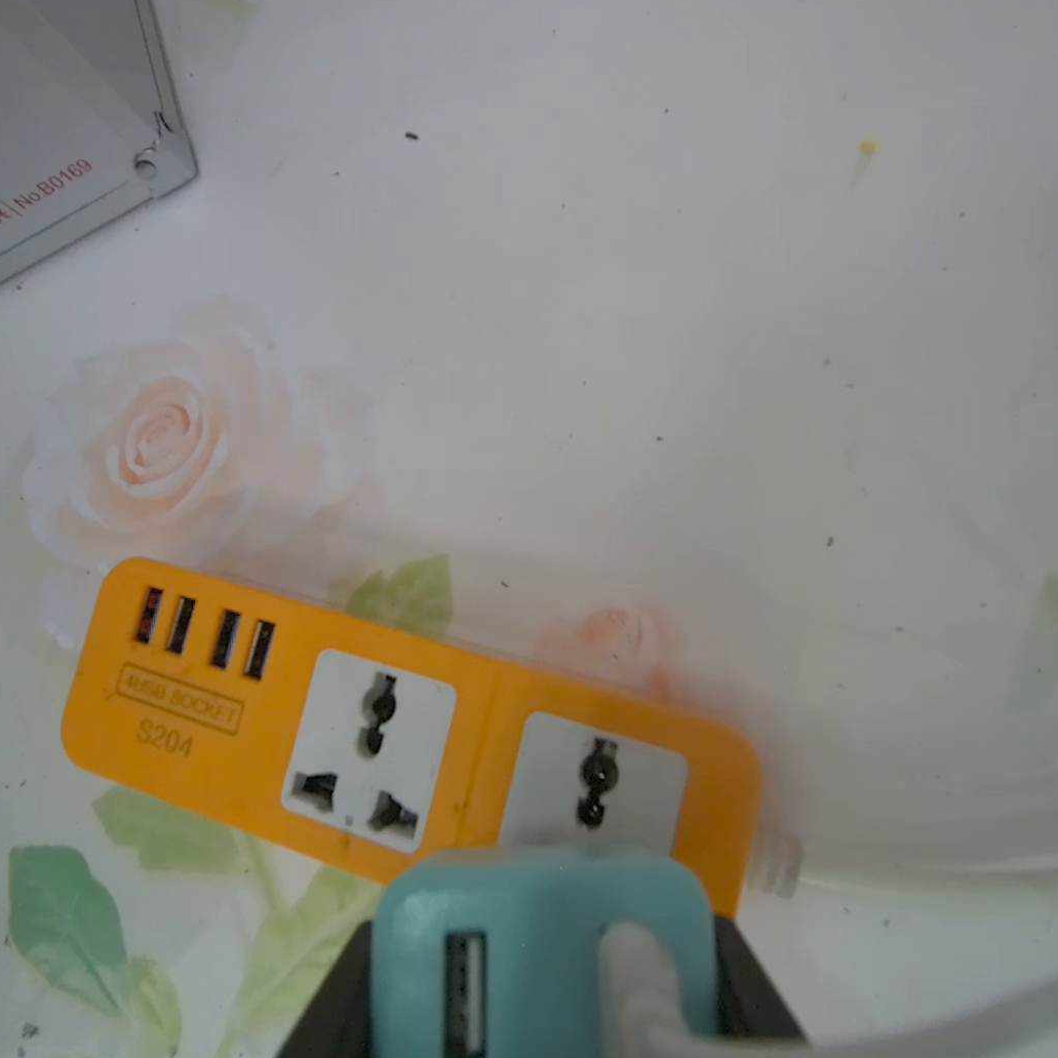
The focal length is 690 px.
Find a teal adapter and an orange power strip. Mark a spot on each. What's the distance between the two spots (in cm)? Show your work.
Teal adapter: at (488, 930), depth ≈ 8.6 cm
Orange power strip: at (371, 746), depth ≈ 14.9 cm
Difference across the image ≈ 3.1 cm
Depth difference = 14.9 - 8.6 = 6.3 cm
Distance = √(difference across the image² + depth difference²) = √(3.1² + 6.3²) = 7.0 cm
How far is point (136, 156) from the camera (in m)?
0.207
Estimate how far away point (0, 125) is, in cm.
18.7
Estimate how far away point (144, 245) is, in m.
0.219
